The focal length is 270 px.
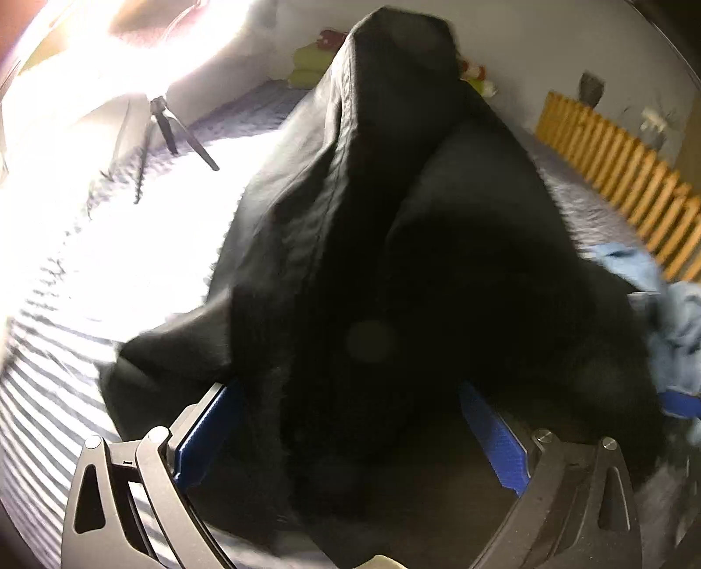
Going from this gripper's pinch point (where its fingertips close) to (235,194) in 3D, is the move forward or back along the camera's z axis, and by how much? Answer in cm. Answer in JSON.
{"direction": "forward", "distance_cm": 21.3}

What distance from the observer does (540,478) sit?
4.4cm

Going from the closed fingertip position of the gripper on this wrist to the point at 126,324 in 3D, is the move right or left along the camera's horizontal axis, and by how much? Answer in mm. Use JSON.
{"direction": "left", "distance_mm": 235}

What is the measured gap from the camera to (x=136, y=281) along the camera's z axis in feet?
0.80

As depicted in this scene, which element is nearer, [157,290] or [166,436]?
[166,436]

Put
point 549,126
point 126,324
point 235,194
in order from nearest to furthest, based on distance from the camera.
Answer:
point 126,324
point 235,194
point 549,126

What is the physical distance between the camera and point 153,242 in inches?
11.09

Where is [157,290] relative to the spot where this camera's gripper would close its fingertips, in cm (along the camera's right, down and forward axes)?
(-21.1, -4.4, 10.8)

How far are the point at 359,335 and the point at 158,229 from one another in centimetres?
35.7

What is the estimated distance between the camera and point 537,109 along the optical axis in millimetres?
809

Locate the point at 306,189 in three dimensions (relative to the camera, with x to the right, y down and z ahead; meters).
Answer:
(-0.017, -0.040, 0.092)

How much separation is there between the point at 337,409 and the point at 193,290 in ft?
0.72

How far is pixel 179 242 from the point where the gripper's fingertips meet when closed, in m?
0.28

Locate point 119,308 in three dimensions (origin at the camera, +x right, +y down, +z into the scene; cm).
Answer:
(-26.1, 1.0, 22.0)

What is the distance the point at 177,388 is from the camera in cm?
10.0

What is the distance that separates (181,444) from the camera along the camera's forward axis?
60 mm

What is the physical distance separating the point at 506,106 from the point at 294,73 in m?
1.11

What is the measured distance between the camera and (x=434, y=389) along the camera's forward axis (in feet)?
0.31

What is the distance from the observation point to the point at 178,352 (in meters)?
0.10

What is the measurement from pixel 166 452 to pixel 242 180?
1.346 ft

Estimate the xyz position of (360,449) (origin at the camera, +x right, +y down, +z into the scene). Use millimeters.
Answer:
(3, 58, 93)

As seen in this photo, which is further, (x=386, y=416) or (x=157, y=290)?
(x=157, y=290)

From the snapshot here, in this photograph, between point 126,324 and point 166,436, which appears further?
point 126,324

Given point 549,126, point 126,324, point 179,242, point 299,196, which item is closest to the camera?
point 299,196

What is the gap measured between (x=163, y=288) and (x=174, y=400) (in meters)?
0.20

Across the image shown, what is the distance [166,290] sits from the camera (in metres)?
0.24

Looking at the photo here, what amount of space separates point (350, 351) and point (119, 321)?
276 millimetres
